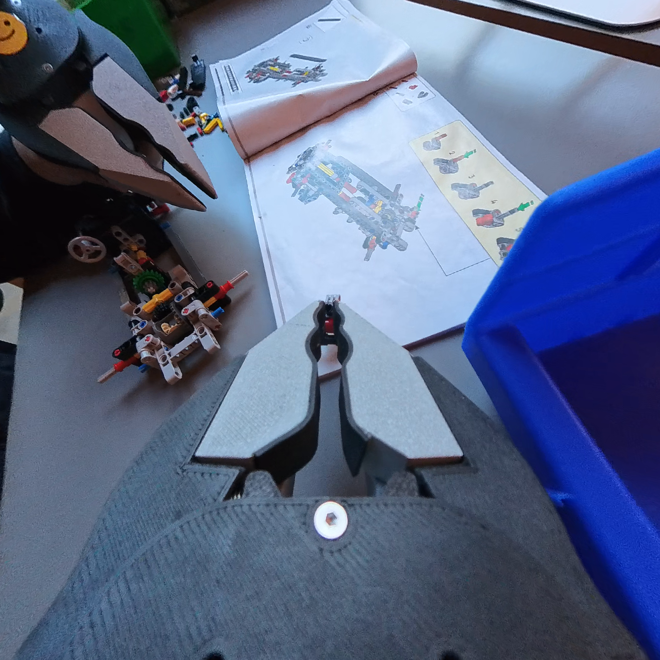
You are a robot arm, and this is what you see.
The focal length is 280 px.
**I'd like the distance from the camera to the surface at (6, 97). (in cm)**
I'd say 16.7 cm.

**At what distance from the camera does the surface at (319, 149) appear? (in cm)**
That's 26.6 cm.

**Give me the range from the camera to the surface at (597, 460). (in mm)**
It's about 85 mm away.

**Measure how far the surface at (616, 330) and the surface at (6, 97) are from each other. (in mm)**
Estimated: 367 mm.

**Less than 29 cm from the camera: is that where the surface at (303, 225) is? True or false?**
True.

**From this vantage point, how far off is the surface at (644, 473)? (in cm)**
I'd estimate 11.5 cm.

